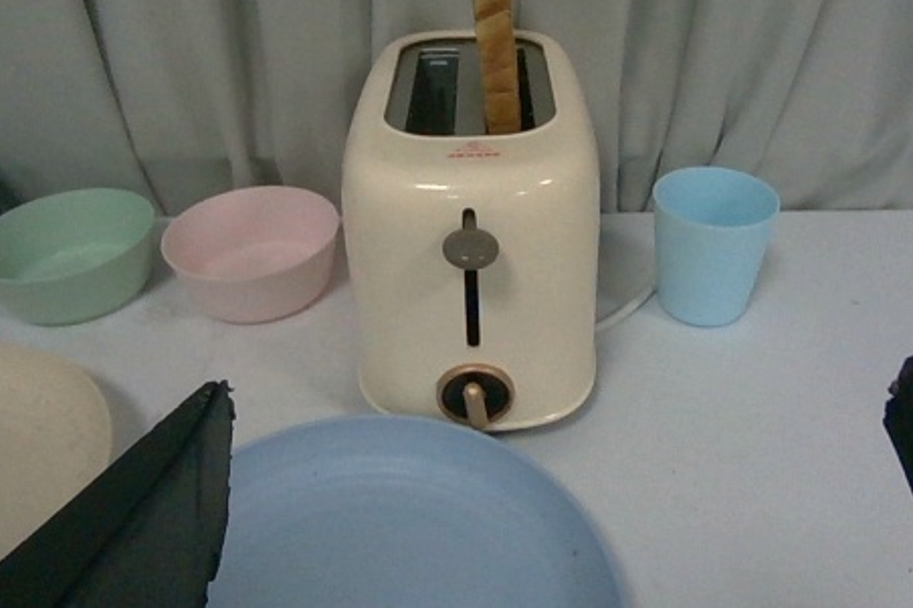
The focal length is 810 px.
<question>Is the tool tip left of the light blue plate at x=404, y=562? Reply YES or NO.</question>
<answer>NO</answer>
<question>What advance is still needed to bring the fingertips level with the light blue plate at x=404, y=562, in cm? Round it. Tell me briefly.</question>
<answer>Close to 16 centimeters.</answer>
<question>What up/down adjustment of the end effector, in its own frame, centers it on the light blue plate at x=404, y=562, in cm? Round it. Tell me briefly.</question>
<answer>Should be 25 centimeters down.</answer>
